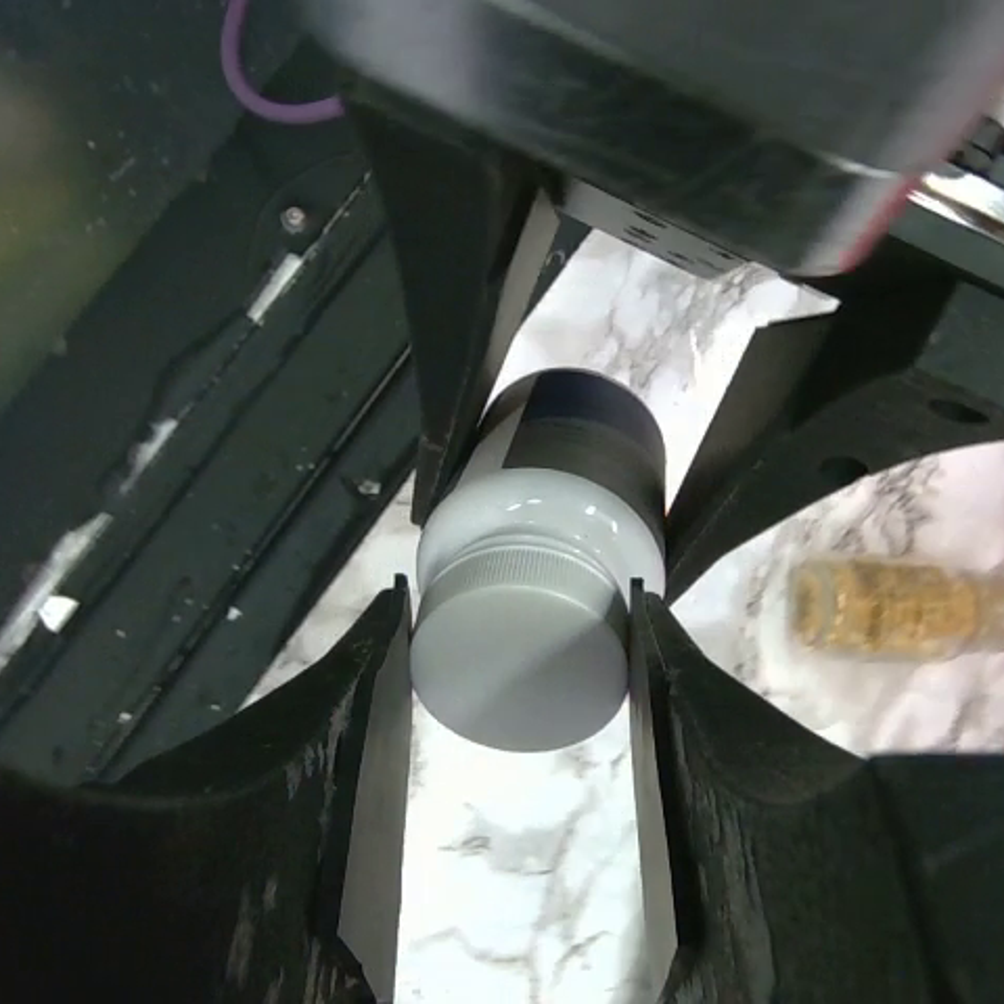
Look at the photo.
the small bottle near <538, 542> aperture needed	47 millimetres
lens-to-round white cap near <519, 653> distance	140 millimetres
